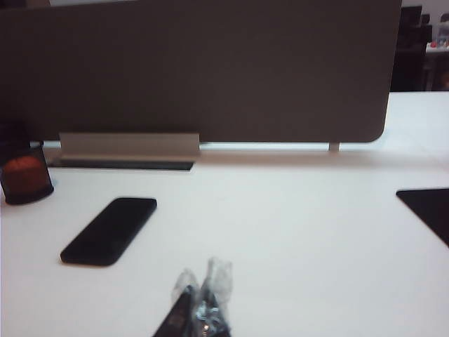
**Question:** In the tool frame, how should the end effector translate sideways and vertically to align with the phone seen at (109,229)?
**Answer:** Left 178 millimeters and down 255 millimeters.

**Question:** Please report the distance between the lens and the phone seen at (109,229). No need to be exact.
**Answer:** 488 millimeters.

